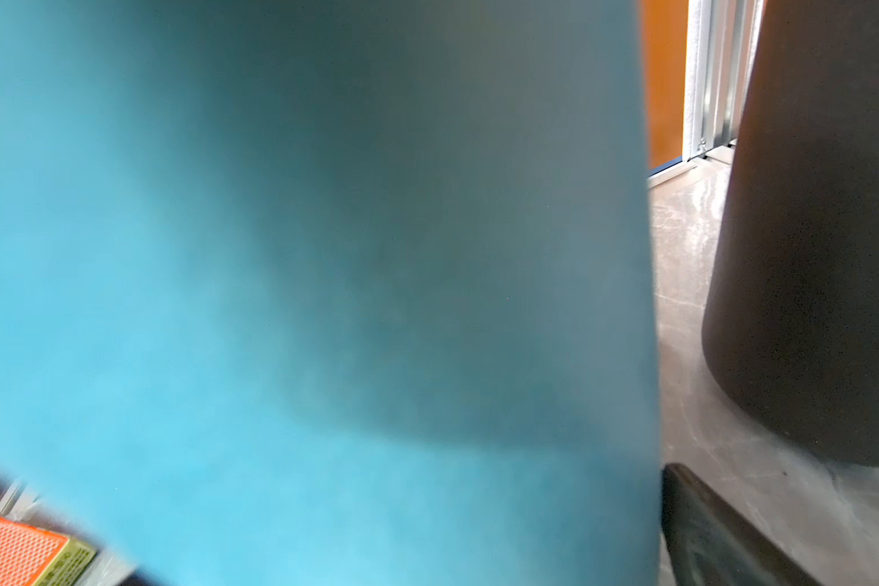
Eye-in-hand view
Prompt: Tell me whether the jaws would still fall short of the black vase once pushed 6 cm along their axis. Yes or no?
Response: no

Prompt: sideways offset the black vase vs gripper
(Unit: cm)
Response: 12.7 to the right

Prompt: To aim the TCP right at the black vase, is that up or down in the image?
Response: up

